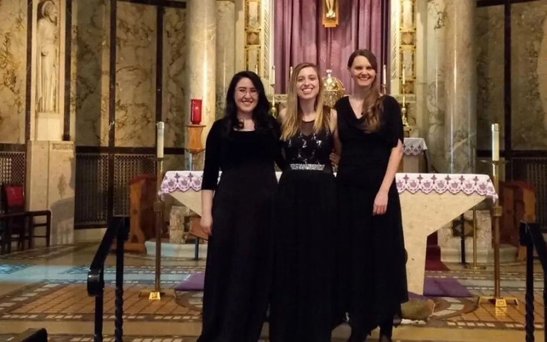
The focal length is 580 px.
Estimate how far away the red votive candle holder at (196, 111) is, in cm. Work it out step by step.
Edges: (196, 98), (195, 124)
Actual span ~ 29.6 cm
Span in pixels = sqrt((196 - 195)**2 + (124 - 98)**2) = 26 px
Depth = focal length * actual span / span in pixels = 580 * 29.6 / 26 = 660.3 cm
